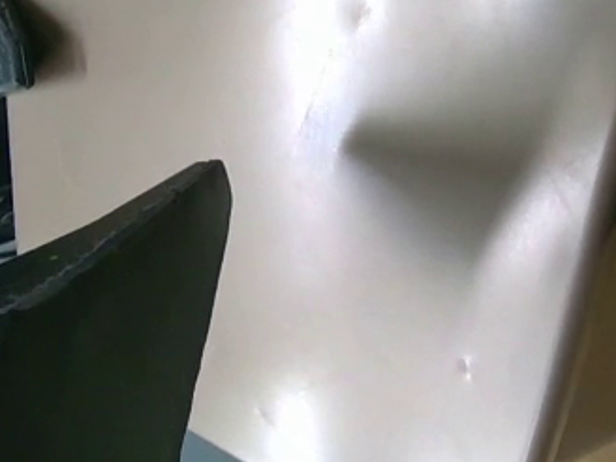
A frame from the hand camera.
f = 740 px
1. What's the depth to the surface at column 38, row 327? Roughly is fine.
3 inches.
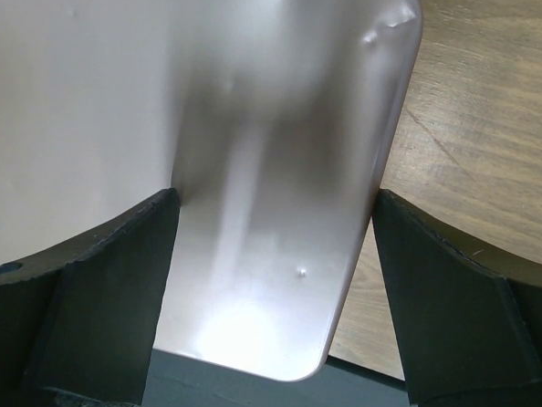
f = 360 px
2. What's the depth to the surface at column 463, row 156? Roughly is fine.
7 inches.
